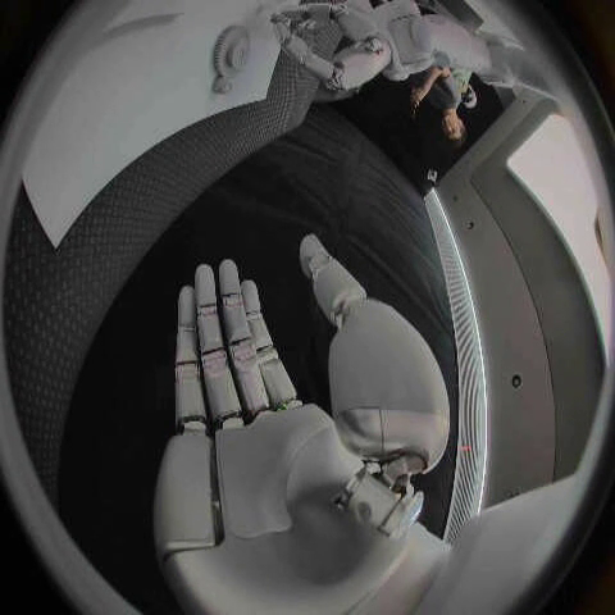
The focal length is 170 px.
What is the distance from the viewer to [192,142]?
0.540 feet

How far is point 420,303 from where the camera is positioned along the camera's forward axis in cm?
107.8

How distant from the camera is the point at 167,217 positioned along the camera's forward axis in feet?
0.639

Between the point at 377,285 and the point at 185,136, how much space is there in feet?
3.027

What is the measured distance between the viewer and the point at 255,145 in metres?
0.340

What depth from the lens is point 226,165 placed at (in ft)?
0.916

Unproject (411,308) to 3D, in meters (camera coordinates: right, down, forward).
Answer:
(0.722, 0.012, 0.995)

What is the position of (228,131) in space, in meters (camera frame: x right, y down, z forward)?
(-0.127, -0.242, 0.221)

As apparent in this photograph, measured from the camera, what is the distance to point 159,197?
0.161 meters

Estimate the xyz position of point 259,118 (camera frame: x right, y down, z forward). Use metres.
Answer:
(-0.093, -0.325, 0.279)

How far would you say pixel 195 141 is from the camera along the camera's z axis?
0.550 feet

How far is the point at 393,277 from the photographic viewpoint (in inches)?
38.89

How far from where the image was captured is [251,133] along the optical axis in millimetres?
294
